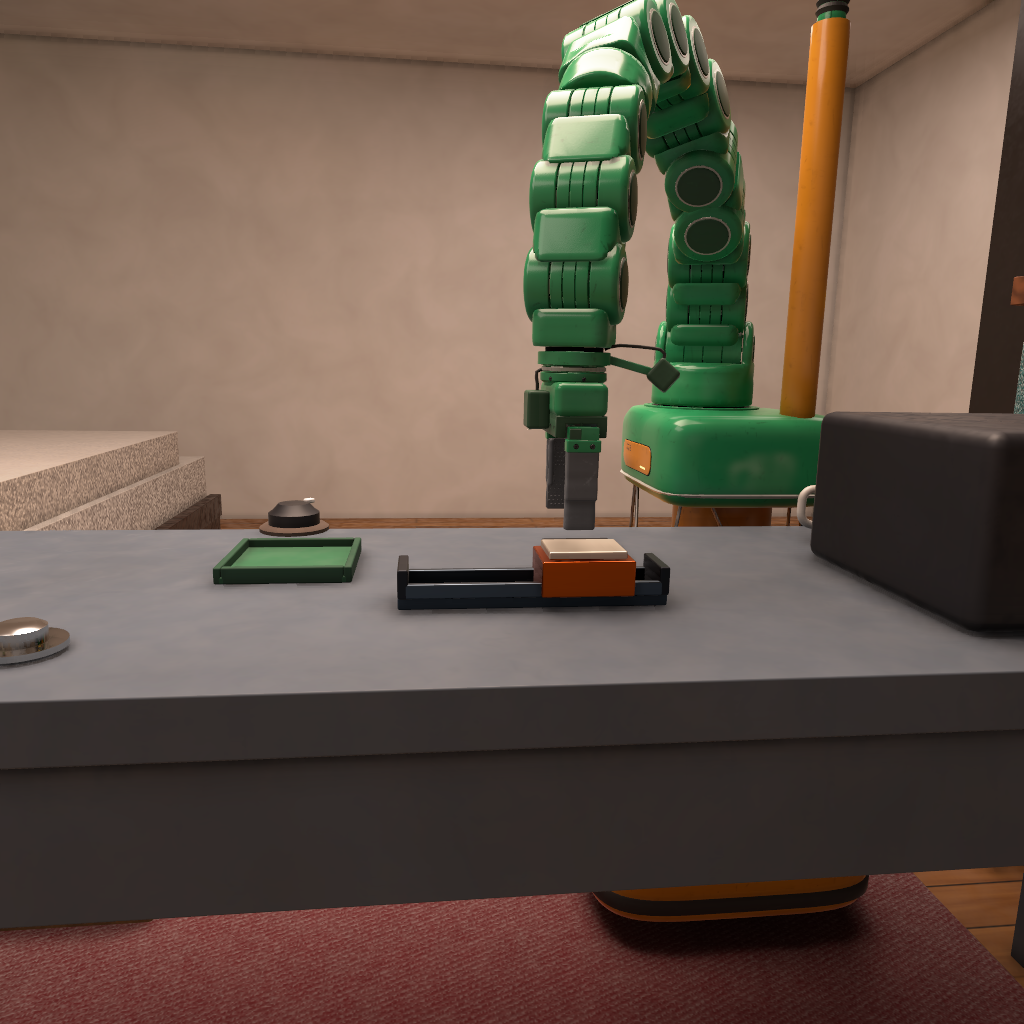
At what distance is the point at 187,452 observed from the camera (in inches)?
180.11

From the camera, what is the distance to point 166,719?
53.6cm

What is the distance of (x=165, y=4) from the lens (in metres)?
3.700

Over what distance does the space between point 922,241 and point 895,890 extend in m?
3.615

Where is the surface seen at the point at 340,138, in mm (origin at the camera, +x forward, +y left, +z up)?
(4351, 961, 2093)

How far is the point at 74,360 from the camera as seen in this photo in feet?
14.465

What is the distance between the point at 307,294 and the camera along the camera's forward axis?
448.6cm

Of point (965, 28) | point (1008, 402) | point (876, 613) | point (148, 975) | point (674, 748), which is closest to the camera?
point (674, 748)

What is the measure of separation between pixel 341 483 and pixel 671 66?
4.062m

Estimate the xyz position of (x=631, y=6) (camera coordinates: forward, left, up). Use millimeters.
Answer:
(798, -123, 520)

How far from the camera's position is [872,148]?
14.604ft

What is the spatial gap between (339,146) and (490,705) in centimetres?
448.6

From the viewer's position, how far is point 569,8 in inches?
144.19

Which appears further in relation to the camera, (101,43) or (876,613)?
(101,43)

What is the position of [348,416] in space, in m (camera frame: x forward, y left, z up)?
(4.642, 0.978, 0.571)

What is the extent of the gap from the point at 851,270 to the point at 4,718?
504.4 centimetres

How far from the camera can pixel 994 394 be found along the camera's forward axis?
276.2cm

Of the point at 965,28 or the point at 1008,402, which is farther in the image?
the point at 965,28

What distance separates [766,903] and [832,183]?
3.676 feet

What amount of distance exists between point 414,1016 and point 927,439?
104.4cm

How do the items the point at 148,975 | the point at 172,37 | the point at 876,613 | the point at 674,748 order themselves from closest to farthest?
the point at 674,748 → the point at 876,613 → the point at 148,975 → the point at 172,37

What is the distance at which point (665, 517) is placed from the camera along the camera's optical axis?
4975 mm

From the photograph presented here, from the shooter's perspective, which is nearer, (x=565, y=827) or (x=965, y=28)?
(x=565, y=827)
